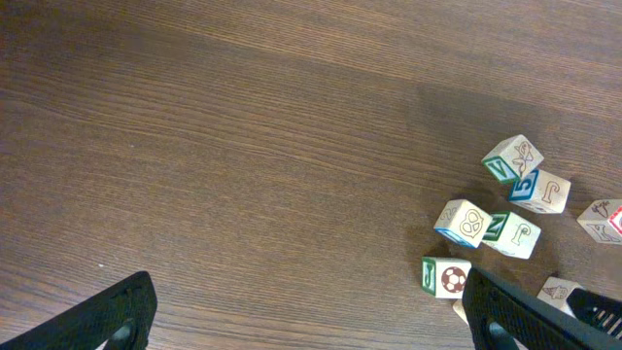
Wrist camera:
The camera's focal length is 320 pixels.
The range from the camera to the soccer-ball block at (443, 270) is 10.2 inches.
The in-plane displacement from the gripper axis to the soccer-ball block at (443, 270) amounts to 4.3 inches right and 4.4 inches down.
